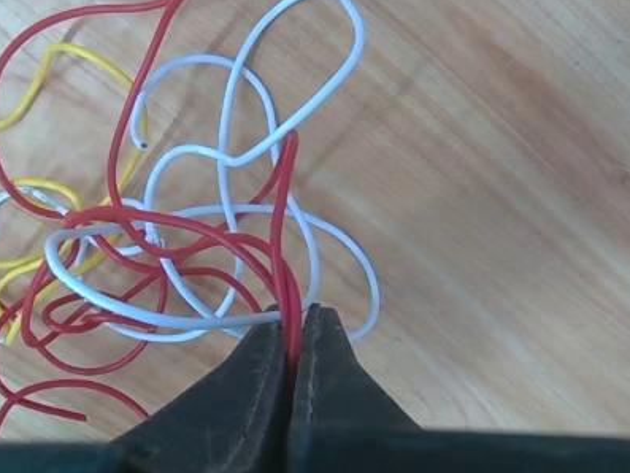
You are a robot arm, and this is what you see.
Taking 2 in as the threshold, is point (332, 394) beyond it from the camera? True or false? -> true
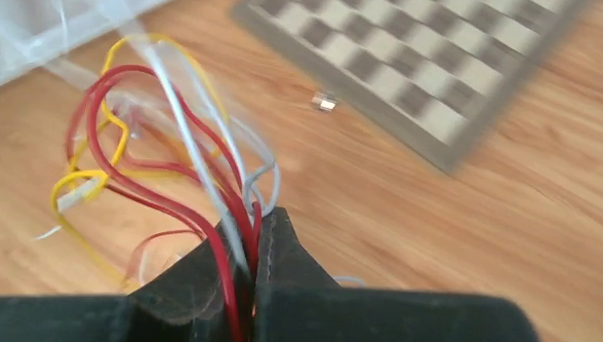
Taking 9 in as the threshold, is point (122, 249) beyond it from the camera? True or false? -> true
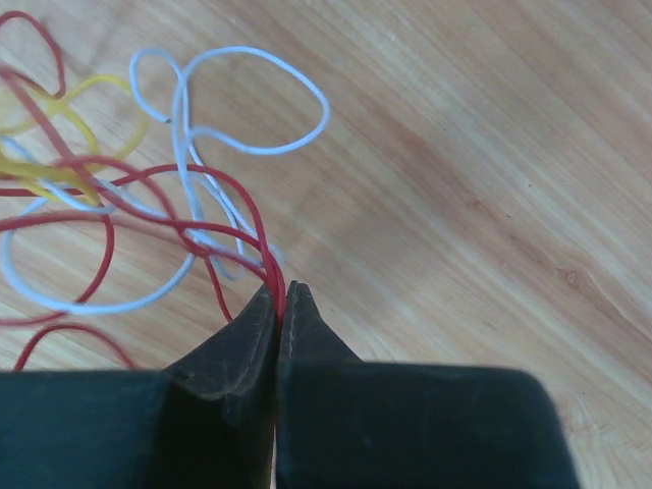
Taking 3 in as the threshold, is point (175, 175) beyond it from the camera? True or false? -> true
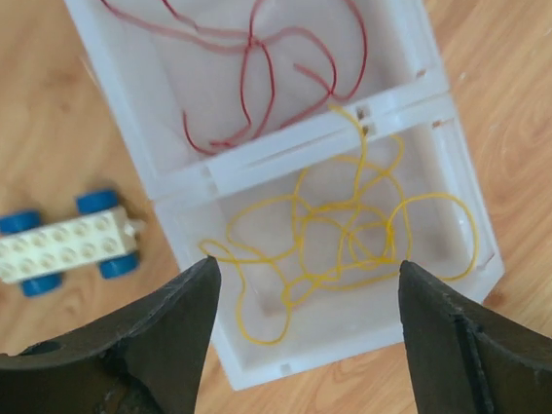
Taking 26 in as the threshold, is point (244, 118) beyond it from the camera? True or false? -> false
